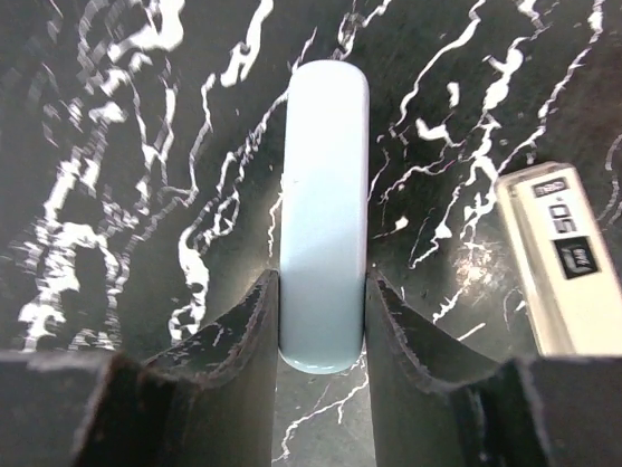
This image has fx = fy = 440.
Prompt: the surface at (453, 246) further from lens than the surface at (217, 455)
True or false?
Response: True.

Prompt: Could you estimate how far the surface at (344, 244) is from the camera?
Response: 13.8 centimetres.

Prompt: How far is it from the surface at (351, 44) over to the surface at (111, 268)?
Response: 19.3 centimetres.

